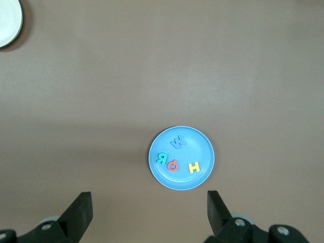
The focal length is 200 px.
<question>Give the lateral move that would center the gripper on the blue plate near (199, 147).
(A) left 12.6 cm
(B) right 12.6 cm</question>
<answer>B</answer>
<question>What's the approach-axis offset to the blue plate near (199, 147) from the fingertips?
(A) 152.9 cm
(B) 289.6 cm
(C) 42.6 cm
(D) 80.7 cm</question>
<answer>C</answer>
